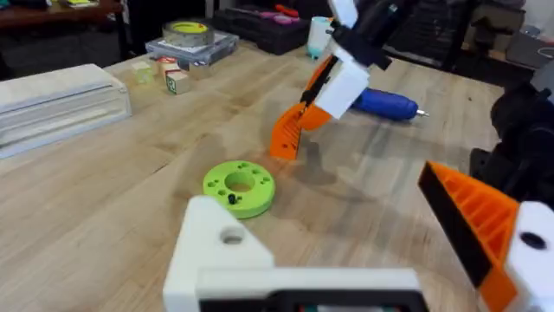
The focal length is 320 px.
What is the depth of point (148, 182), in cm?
39.7
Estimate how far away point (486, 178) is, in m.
0.44
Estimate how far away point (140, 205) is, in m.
0.37
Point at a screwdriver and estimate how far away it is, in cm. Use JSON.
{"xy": [389, 105], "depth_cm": 57.6}
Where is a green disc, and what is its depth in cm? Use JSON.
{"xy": [237, 178], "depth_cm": 40.4}
